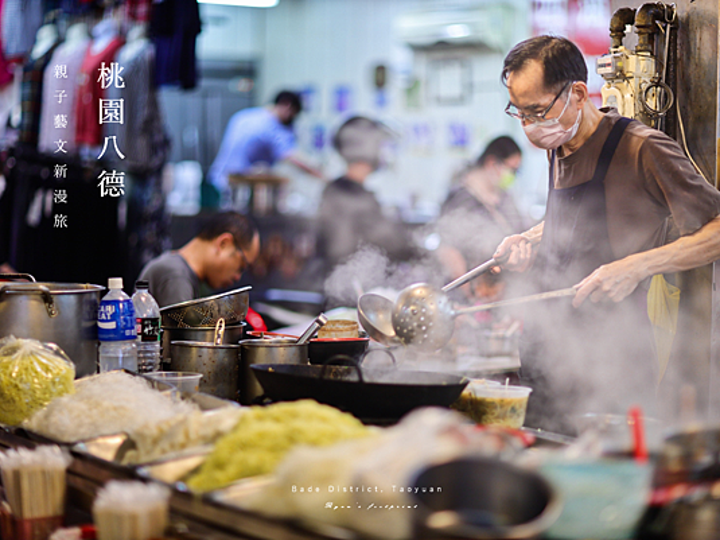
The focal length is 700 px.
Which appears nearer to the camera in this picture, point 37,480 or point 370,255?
point 37,480

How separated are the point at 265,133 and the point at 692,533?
22.7 feet

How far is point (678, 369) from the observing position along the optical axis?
2.97 metres

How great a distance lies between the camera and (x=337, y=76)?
29.8 feet

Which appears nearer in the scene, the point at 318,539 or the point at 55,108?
the point at 318,539

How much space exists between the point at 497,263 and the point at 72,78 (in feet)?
12.7

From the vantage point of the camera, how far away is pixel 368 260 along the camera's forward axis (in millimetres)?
3605

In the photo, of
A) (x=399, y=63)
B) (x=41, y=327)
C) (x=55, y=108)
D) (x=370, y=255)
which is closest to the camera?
(x=41, y=327)

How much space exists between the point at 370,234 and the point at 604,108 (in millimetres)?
2456

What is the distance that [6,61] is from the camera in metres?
5.61

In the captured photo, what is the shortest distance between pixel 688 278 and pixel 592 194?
0.76 meters

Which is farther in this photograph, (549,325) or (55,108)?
(55,108)

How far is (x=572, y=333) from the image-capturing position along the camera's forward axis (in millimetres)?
2731

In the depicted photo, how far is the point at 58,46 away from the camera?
17.3 ft

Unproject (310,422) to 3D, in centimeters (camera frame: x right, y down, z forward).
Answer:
(-9, 28, 127)

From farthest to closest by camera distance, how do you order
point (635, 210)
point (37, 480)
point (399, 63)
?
point (399, 63), point (635, 210), point (37, 480)

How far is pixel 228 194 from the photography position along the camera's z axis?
764 centimetres

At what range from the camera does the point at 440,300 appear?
2278mm

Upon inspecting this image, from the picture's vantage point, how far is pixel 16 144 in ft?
18.0

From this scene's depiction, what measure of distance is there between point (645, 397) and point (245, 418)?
1.86 meters

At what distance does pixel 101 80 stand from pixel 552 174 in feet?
11.7

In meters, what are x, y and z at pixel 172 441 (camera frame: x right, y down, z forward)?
(-0.38, 0.35, 1.42)

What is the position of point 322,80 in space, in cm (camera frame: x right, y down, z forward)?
(-50, -251, 922)
